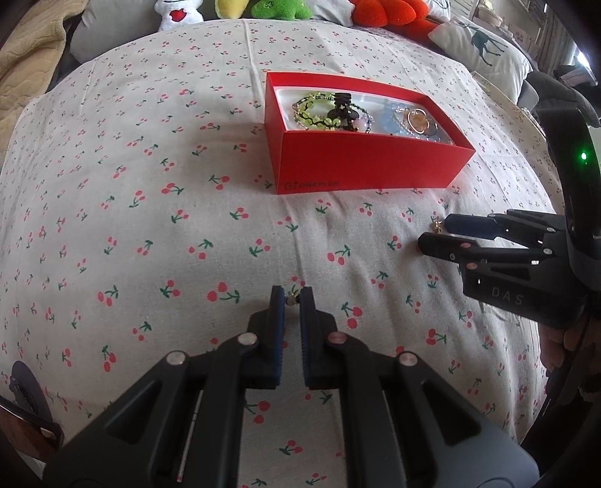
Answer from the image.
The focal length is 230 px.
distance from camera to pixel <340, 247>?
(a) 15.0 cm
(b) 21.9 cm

a

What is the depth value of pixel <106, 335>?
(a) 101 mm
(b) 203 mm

a

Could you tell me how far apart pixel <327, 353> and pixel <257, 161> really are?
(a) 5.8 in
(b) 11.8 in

a

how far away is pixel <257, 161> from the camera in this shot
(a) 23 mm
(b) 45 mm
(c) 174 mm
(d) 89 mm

c

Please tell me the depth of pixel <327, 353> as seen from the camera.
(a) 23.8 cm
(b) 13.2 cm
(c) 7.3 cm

c

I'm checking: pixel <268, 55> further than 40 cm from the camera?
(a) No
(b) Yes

a

